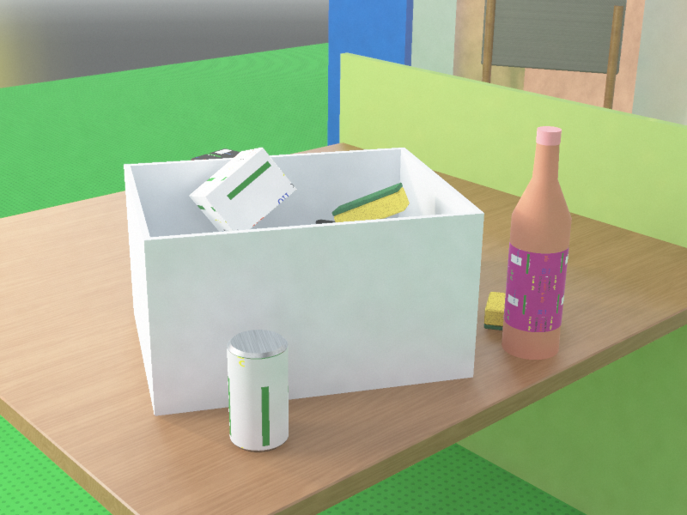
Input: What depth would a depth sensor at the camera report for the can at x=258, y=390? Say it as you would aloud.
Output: Four feet.
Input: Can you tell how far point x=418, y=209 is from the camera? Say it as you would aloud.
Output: Five feet.
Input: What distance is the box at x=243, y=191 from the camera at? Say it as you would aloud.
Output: Four feet.
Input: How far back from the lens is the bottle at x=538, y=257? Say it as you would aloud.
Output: Four feet.
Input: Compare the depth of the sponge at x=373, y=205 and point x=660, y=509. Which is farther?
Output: Point x=660, y=509.
